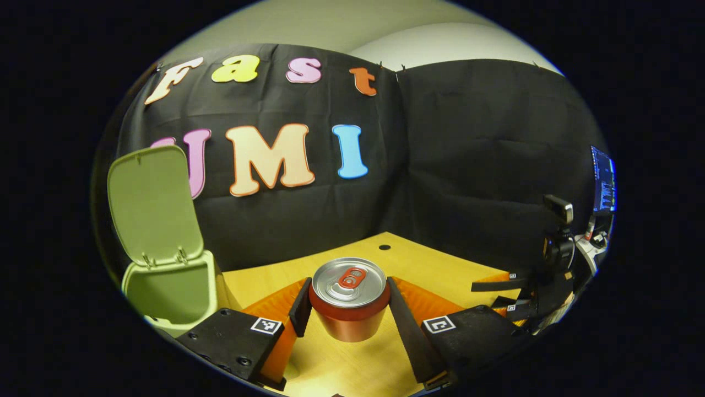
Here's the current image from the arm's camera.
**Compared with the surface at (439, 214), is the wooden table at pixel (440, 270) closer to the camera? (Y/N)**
Y

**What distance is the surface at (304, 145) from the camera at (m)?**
It's 0.67 meters away.

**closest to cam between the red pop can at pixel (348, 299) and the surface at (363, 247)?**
Going with the red pop can at pixel (348, 299).

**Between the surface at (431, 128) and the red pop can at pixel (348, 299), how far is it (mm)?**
It comes to 1029 millimeters.

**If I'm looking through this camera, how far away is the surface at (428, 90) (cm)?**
About 80 centimeters from the camera.

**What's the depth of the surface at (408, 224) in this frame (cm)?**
Around 103 centimeters.

